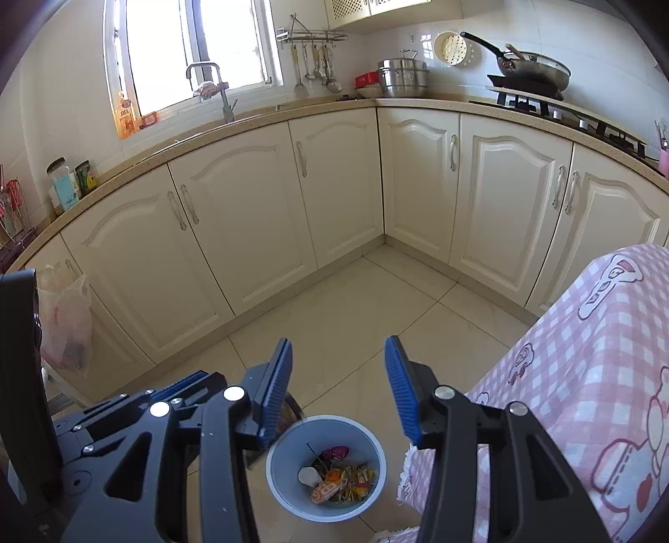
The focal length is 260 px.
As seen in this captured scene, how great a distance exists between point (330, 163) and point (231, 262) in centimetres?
53.7

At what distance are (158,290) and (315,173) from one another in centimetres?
72.2

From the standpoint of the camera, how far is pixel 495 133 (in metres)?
0.611

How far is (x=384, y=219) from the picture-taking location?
130.8cm

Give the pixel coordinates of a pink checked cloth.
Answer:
(594, 376)

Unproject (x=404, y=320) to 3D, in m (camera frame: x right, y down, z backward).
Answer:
(0.267, 0.164, -1.000)

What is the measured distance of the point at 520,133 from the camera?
1.766ft

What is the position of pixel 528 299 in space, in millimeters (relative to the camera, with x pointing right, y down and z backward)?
(750, 79, -805)

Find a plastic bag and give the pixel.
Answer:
[67,330]

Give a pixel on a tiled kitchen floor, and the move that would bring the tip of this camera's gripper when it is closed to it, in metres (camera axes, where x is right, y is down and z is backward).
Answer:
(360,318), offset (0.092, 0.120, -0.910)

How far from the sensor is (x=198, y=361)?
937mm

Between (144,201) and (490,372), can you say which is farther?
(144,201)

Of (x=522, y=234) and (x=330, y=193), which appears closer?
(x=522, y=234)

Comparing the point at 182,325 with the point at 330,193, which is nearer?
the point at 182,325

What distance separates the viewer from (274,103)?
116.5cm

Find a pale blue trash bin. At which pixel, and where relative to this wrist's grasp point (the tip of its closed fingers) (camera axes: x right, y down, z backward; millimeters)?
(326,468), offset (-30, 476, -433)

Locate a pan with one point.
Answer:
(535, 67)

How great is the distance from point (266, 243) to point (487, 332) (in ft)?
3.055

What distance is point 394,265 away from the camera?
1.265 meters

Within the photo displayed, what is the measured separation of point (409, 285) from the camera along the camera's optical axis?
1.148m

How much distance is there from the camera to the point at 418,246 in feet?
3.957

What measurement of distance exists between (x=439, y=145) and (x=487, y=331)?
74.6 cm
